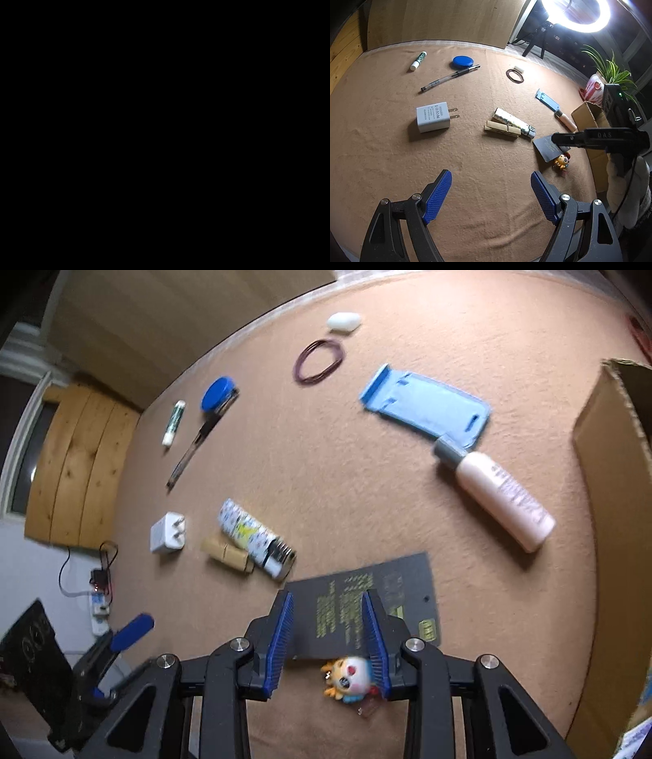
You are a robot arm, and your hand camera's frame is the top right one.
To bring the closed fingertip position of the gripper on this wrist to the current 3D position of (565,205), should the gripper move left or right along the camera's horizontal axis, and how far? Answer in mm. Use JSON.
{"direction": "right", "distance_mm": 49}

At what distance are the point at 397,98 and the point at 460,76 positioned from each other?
135 mm

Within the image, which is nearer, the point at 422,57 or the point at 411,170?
the point at 411,170

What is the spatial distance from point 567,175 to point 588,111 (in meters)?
0.184

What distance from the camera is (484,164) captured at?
171 millimetres

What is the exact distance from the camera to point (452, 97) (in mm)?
202

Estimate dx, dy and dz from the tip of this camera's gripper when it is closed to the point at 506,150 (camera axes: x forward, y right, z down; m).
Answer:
(0.061, 0.024, -0.014)

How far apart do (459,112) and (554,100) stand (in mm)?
267

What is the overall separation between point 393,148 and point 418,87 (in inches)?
4.80

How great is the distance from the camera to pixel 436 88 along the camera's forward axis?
0.201 m

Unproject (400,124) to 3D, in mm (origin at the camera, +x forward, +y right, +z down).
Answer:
(153, -141, -21)

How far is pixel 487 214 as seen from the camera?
141 mm

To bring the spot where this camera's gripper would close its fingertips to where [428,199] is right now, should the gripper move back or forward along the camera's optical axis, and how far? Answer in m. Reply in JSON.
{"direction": "back", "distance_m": 0.063}

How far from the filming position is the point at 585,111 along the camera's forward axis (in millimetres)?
258

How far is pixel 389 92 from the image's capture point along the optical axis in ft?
0.539

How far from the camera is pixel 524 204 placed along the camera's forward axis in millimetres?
161

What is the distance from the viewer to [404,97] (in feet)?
0.564

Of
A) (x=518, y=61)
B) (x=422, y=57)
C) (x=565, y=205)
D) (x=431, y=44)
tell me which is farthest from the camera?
(x=518, y=61)

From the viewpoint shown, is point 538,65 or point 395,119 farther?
point 538,65

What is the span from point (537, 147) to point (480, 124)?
10.8 centimetres

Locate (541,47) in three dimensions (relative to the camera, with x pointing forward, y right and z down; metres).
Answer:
(0.409, 0.226, -0.400)

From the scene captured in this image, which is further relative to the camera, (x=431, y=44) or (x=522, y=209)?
(x=431, y=44)

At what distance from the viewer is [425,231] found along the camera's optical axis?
0.043 metres

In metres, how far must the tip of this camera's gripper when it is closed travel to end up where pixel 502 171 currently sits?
0.049

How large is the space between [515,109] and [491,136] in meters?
0.082

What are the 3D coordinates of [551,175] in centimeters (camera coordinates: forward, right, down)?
(19.8, 10.9, 7.0)

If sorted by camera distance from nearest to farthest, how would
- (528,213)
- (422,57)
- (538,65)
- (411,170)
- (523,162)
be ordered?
(411,170) < (528,213) < (523,162) < (422,57) < (538,65)
